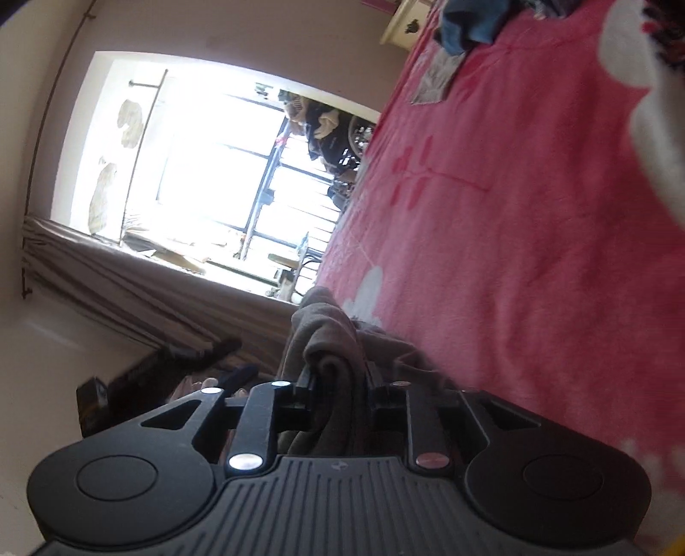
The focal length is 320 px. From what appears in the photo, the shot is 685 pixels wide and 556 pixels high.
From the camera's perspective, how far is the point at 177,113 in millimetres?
2709

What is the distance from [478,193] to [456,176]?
4.4 centimetres

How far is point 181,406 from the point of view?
0.075 meters

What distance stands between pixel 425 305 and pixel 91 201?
3.601m

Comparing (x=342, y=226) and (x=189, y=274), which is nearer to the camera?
(x=342, y=226)

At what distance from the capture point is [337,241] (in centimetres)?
63.8

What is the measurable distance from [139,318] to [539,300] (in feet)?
6.601

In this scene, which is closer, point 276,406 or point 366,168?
point 276,406

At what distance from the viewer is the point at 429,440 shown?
0.065 meters

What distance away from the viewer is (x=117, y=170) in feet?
8.381

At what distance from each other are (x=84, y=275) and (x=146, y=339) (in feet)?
1.992

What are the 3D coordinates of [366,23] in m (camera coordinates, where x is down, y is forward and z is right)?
(-1.388, 1.198, 0.140)

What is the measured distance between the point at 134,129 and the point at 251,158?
1.361 meters

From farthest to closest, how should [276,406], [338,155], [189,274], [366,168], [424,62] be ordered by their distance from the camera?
[338,155] → [189,274] → [366,168] → [424,62] → [276,406]

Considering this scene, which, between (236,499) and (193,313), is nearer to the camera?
(236,499)

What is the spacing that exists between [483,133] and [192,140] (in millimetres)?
3557

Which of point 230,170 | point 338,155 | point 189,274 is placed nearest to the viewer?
point 189,274

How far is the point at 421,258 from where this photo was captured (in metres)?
0.219

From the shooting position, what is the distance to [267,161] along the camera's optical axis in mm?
3067

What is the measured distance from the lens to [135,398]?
245 mm

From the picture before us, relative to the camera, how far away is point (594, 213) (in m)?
0.080

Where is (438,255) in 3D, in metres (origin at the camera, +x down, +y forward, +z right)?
(-0.025, 0.194, 0.062)

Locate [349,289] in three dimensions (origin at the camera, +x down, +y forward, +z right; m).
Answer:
(-0.006, 0.399, 0.013)
